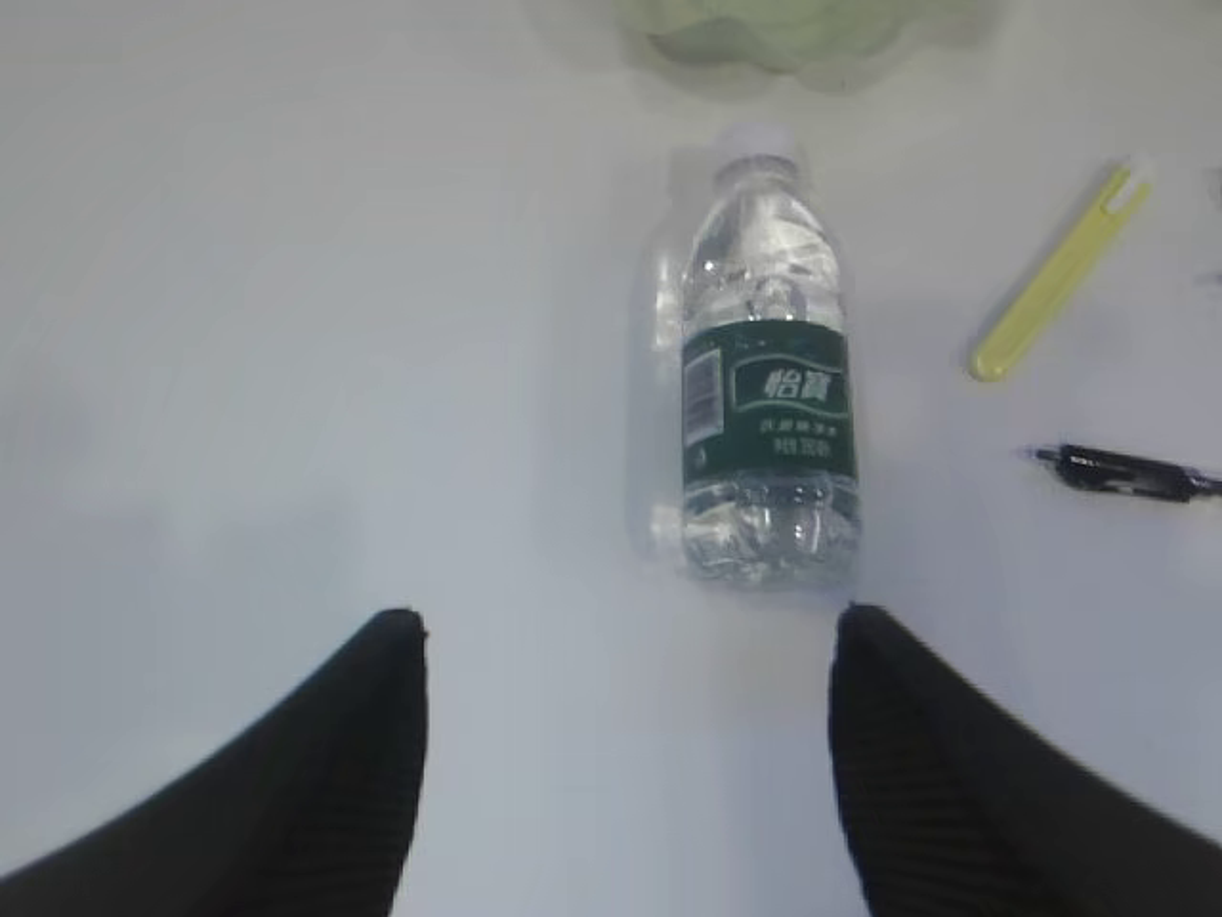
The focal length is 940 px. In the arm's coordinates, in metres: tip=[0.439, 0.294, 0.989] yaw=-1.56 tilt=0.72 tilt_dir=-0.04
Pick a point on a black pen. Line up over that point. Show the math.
Black pen: at (1089, 469)
Going straight down, the gripper lands at: (591, 735)
Gap right in the image ≈ 0.186 m
Gap up in the image ≈ 0.098 m
Image right, in the arm's axes = (cos(yaw), sin(yaw)) = (cos(-1.56), sin(-1.56)) = (0.011, -1.000)
Image up, in the arm's axes = (-sin(yaw), cos(yaw)) = (1.000, 0.011)
Move = gap right × image right + gap up × image up = 0.186 × (0.011, -1.000) + 0.098 × (1.000, 0.011) = (0.100, -0.185) m
Goal = tip + move = (0.439, 0.294) + (0.100, -0.185) = (0.539, 0.109) m
Distance to move = √(0.100² + (-0.185)²) = 0.210 m
Lined up before moving (within 0.02 m)? 0.210 ≥ 0.02, so no
